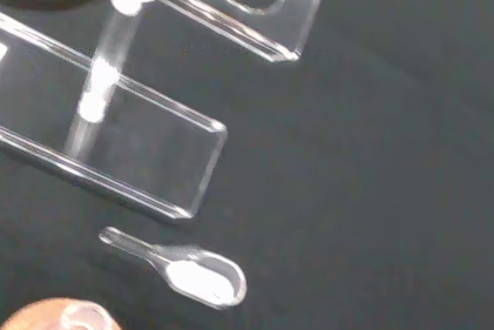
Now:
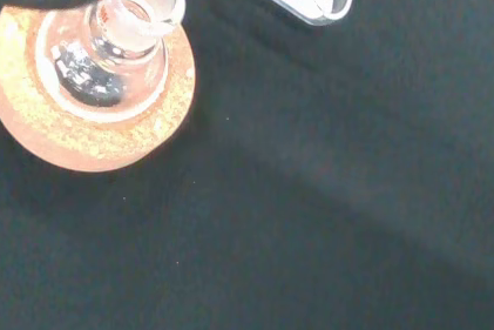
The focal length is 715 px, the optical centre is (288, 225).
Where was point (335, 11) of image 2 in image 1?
[233, 297]
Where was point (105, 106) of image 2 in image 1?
out of view
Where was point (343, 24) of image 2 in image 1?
[241, 303]
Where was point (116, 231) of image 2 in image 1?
out of view
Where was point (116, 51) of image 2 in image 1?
out of view
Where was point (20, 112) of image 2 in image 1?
out of view
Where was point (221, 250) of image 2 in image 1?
out of view
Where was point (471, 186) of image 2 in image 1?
out of view
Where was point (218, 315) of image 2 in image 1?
out of view
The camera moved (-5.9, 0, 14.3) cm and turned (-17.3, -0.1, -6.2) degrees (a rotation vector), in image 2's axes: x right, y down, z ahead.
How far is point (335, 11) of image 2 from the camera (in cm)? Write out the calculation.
Same point in image 1: (233, 297)
Lens distortion: small
With the camera's turn undone = (233, 297) rotated by (17.3, 0.1, 6.2) degrees = (238, 73)
Disparity in x = 238 - 335 = -97 px
Pixels from centre = 238 - 288 = -50 px
Depth = (focal length * move right - pixels from centre * move ahead) / disparity = (715 * (-5.9) - (-50) * 14.3) / (-97) = (-4218.5 - (-715)) / (-97) = -3503.5 / (-97) = 36.1 cm
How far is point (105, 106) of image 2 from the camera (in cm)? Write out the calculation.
Same point in image 1: out of view, so can't triangulate
Estimated depth ~ 27.8 cm
